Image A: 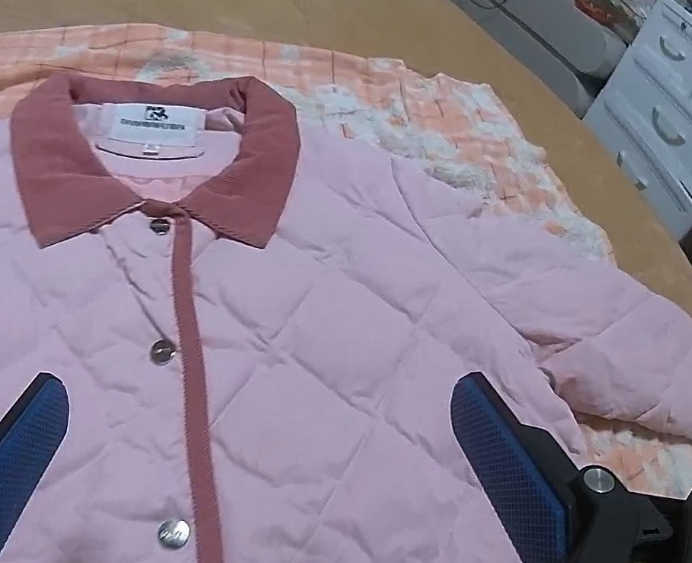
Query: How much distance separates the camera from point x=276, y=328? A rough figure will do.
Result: 277 millimeters from the camera.
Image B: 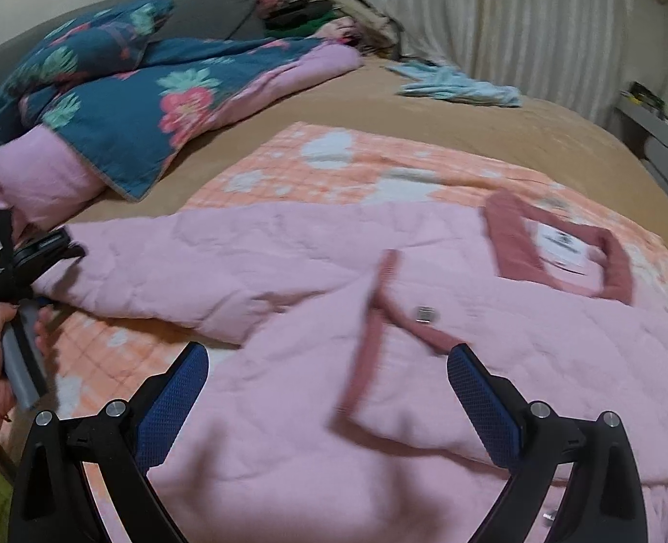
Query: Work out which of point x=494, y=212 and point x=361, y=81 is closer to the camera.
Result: The closer one is point x=494, y=212.
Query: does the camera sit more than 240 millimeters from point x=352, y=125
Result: yes
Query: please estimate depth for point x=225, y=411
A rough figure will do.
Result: It's 170 millimeters away.
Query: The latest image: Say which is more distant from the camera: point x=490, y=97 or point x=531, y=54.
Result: Point x=531, y=54 is the farther one.
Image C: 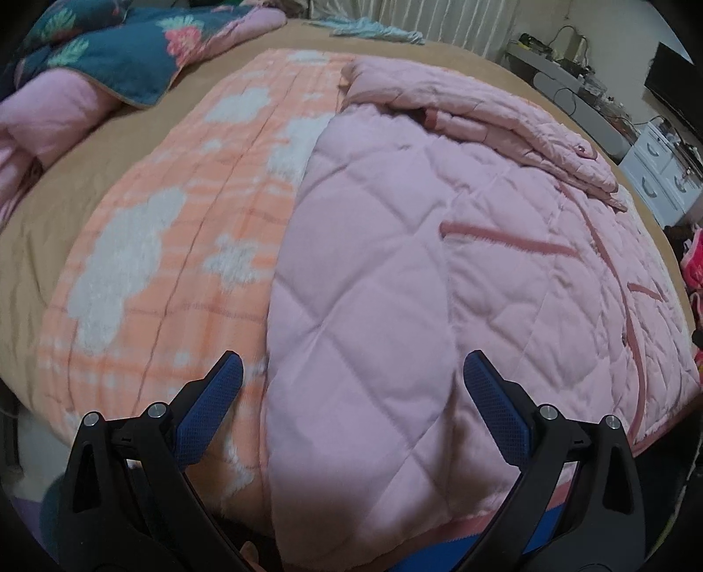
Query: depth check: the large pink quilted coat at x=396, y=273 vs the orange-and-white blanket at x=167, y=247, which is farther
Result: The farther one is the orange-and-white blanket.
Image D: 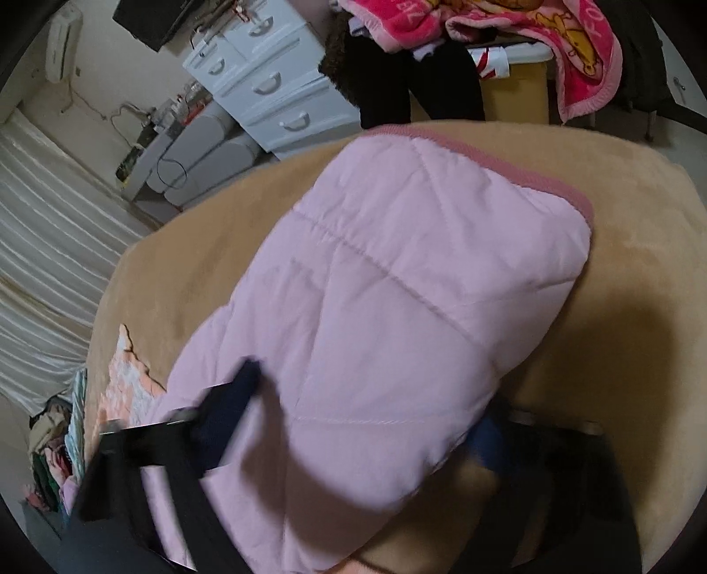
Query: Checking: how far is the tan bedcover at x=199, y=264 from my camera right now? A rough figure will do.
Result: Estimated at 249 millimeters.
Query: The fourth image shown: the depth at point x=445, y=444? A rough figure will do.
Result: 67 millimeters.
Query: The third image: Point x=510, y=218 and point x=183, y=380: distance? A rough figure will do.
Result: I get 234 millimeters.
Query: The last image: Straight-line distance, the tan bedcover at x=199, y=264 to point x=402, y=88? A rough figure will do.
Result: Just about 602 millimeters.
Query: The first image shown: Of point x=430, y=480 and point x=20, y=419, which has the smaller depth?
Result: Point x=20, y=419, by the look of it.
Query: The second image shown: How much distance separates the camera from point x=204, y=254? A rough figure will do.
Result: Its depth is about 273 millimeters.
